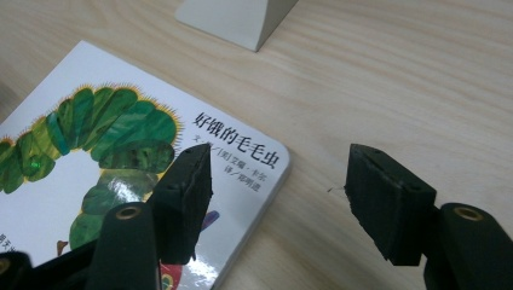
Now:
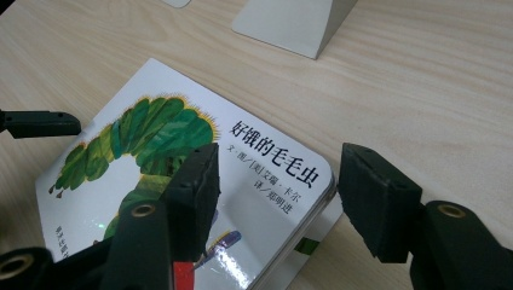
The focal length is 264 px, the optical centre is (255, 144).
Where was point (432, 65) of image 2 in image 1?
[371, 61]
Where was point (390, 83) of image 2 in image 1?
[328, 79]
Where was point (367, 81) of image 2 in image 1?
[306, 76]
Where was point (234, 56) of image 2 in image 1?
[174, 46]
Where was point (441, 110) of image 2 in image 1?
[376, 107]
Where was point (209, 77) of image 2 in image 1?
[146, 68]
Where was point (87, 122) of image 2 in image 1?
[8, 115]
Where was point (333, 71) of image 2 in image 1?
[273, 65]
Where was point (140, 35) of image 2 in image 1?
[78, 21]
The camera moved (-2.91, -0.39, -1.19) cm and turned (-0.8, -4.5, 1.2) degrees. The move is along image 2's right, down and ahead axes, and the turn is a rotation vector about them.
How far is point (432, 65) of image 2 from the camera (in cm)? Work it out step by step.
Match in image 1: (371, 61)
Lens distortion: small
Without the rotation = (371, 61) rotated by (0.8, 4.5, -1.2) degrees = (395, 51)
Parallax in x = 395 − 432 = -37 px
Pixels from centre = 395 − 255 = 140 px
Depth = (focal length × move right − pixels from centre × move ahead) / parallax = (264 × (-2.91) − 140 × (-1.19)) / (-37) = (-768.24 − (-166.6)) / (-37) = -601.64 / (-37) = 16.3 cm
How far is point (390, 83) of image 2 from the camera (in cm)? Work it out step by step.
Match in image 1: (328, 79)
Lens distortion: small
Without the rotation = (328, 79) rotated by (0.8, 4.5, -1.2) degrees = (350, 72)
Parallax in x = 350 − 390 = -40 px
Pixels from centre = 350 − 255 = 95 px
Depth = (focal length × move right − pixels from centre × move ahead) / parallax = (264 × (-2.91) − 95 × (-1.19)) / (-40) = (-768.24 − (-113.05)) / (-40) = -655.19 / (-40) = 16.4 cm
